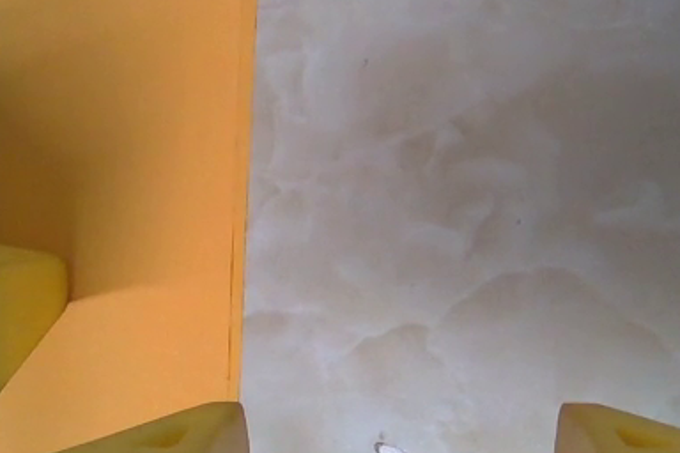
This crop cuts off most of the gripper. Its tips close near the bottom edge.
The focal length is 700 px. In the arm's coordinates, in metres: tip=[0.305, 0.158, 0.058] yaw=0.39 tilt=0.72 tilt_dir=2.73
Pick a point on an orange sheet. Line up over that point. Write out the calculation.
Orange sheet: pixel (108, 158)
Going straight down, the gripper lands at: (531, 366)
Gap right in the picture ≈ -0.119 m
Gap up in the picture ≈ 0.045 m
Picture right, in the arm's axes = (cos(yaw), sin(yaw)) = (cos(0.39), sin(0.39)) = (0.925, 0.380)
Picture up, in the arm's axes = (-sin(yaw), cos(yaw)) = (-0.380, 0.925)
Move = gap right × picture right + gap up × picture up = -0.119 × (0.925, 0.380) + 0.045 × (-0.380, 0.925) = (-0.127, -0.004) m
Target = tip + move = (0.305, 0.158) + (-0.127, -0.004) = (0.178, 0.154) m
Length of the move = √((-0.127)² + (-0.004)²) = 0.127 m
Lined up already (within 0.02 m)? 0.127 ≥ 0.02, so no
